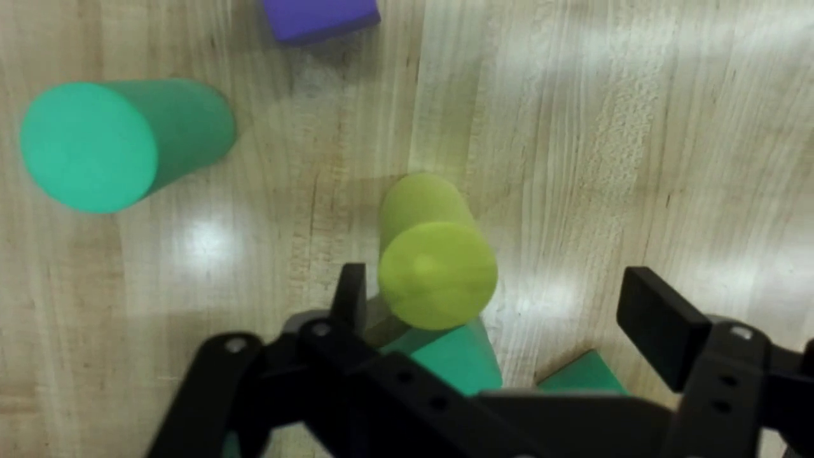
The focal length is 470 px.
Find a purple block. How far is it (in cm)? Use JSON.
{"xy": [309, 21], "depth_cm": 15.8}
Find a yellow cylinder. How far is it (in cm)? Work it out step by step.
Location: (436, 259)
Edges: (380, 251), (492, 251)
Span in the image = 492 - 380 = 112 px
Physical span ≈ 3.5 cm
Distance from the camera = focal length * physical span / span in the image = 470 * 3.5 / 112 = 14.7 cm
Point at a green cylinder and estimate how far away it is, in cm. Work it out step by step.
Location: (117, 135)
Edges: (125, 81), (130, 205)
Span in the image = sqrt((130 - 125)^2 + (205 - 81)^2) = 124 px
Physical span ≈ 3.8 cm
Distance from the camera = focal length * physical span / span in the image = 470 * 3.8 / 124 = 14.4 cm
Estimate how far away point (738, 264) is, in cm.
23.0
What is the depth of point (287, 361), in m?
0.11
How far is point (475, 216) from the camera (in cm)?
22.3
